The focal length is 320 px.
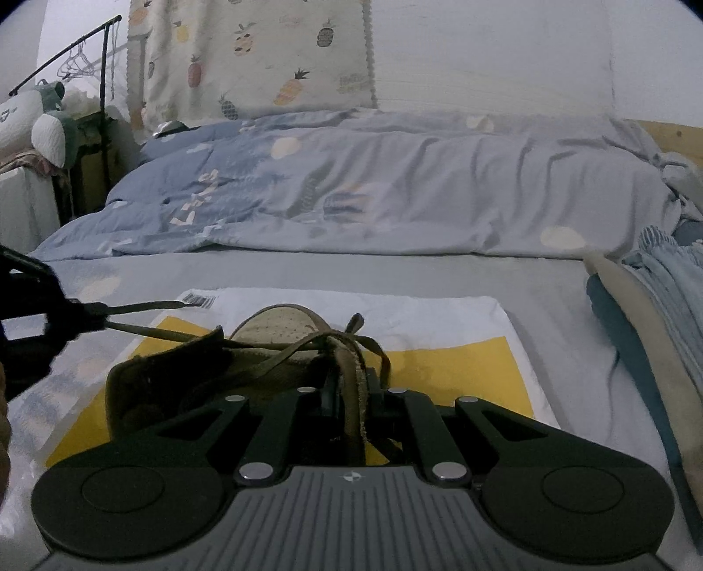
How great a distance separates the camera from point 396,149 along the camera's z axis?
0.720m

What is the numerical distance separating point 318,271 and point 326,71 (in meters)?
0.981

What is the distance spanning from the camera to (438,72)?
3.176 feet

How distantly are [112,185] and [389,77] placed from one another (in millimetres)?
1268

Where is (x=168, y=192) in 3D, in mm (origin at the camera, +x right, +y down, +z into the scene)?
(-541, -312, 827)

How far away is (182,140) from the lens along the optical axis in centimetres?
105.7

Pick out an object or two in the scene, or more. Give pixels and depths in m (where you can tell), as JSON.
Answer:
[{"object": "lace strand", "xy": [145, 305]}, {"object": "olive-brown shoe", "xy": [185, 374]}, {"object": "clothes rack", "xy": [104, 73]}, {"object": "pineapple-print curtain", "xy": [264, 57], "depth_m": 0.993}, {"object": "blue patterned duvet", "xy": [374, 198], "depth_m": 0.662}]

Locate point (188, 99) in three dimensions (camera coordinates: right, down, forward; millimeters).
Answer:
(-686, -837, 1073)

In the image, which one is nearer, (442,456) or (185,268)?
(442,456)

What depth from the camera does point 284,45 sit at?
3.174 ft

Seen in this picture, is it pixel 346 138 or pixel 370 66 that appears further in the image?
pixel 370 66

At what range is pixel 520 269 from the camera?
1.496 ft

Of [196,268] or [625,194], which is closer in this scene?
[196,268]

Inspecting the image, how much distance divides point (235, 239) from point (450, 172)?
0.473 metres

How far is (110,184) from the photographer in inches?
44.66

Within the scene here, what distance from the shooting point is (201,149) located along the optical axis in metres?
0.914

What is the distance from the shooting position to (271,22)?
0.922 m

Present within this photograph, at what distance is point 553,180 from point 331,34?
956 mm
